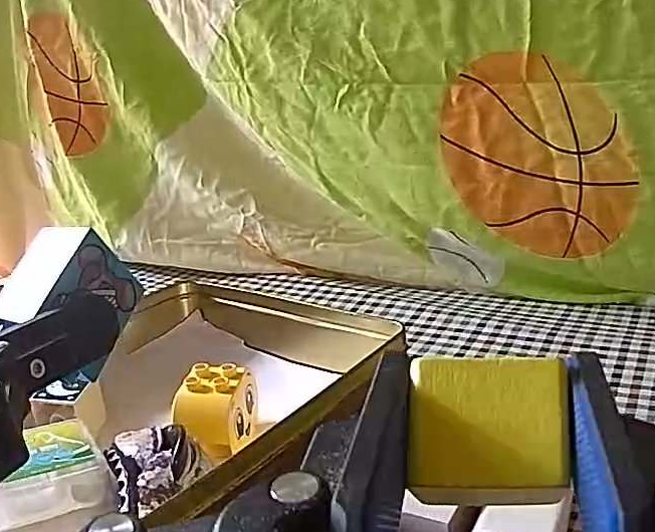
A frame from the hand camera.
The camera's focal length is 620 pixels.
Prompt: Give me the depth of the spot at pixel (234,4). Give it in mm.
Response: 514 millimetres

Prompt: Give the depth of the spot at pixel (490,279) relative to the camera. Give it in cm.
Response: 50.8 centimetres

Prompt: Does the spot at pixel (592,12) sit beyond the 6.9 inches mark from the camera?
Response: Yes

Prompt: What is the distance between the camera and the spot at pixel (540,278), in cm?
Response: 48.0 centimetres

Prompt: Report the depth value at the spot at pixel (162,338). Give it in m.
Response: 0.449 metres

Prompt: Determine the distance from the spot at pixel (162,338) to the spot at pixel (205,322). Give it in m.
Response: 0.038 metres

